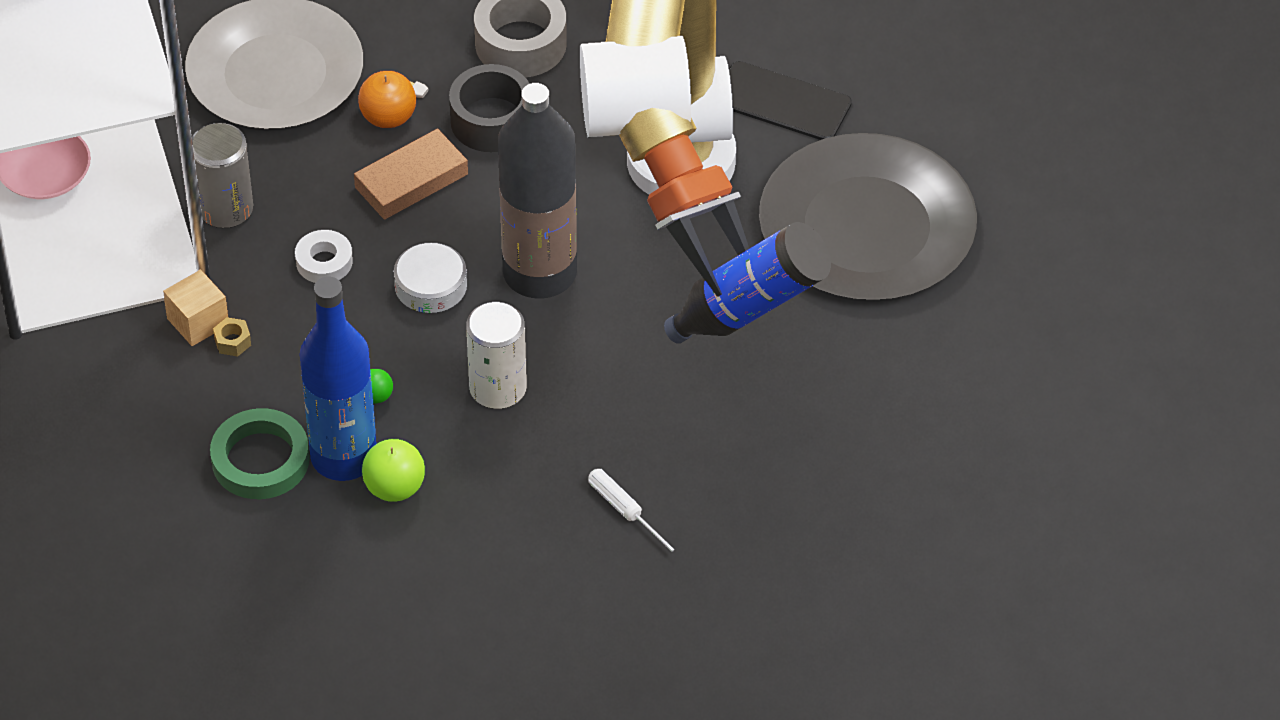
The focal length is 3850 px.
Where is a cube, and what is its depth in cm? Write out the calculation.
Position in the image: (195, 307)
Edge pixels: (175, 284), (213, 327)
Apparent span = √((213 − 175)² + (327 − 284)²) = 57 px
Real span ≈ 6.7 cm
Depth = focal length × real span ÷ apparent span = 3850 × 6.7 ÷ 57 = 452.5 cm
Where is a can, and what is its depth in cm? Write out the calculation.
Position in the image: (496, 355)
Edge pixels: (468, 356), (525, 354)
Apparent span = √((525 − 468)² + (356 − 354)²) = 57 px
Real span ≈ 6.4 cm
Depth = focal length × real span ÷ apparent span = 3850 × 6.4 ÷ 57 = 432.3 cm
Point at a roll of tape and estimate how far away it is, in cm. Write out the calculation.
Position in the image: (269, 480)
Edge pixels: (211, 459), (308, 447)
Apparent span = √((308 − 211)² + (459 − 447)²) = 98 px
Real span ≈ 11.0 cm
Depth = focal length × real span ÷ apparent span = 3850 × 11.0 ÷ 98 = 432.1 cm
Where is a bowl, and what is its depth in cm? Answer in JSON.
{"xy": [45, 168], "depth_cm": 463.7}
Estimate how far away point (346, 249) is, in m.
4.55
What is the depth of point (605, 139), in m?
4.68
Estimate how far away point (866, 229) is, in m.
4.59
